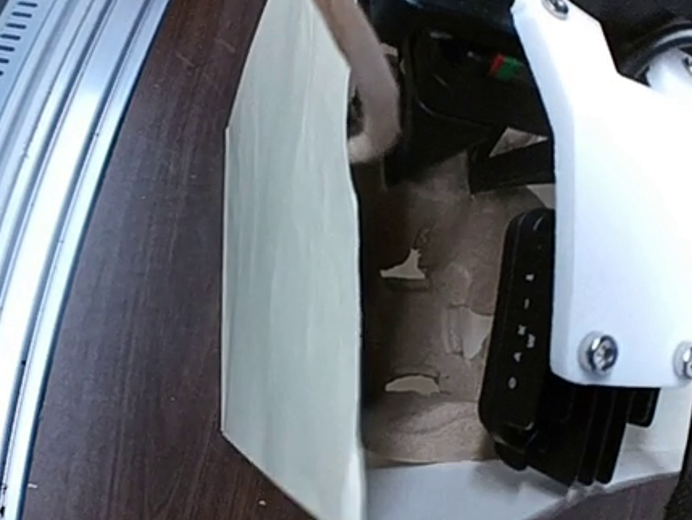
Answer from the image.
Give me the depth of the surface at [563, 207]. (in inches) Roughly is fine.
3
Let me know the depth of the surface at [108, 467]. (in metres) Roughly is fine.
0.31
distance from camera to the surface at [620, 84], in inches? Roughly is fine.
4
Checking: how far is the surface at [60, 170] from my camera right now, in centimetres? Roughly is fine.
33
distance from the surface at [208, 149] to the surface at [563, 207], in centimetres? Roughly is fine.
32
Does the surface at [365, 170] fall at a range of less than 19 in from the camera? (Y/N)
Y
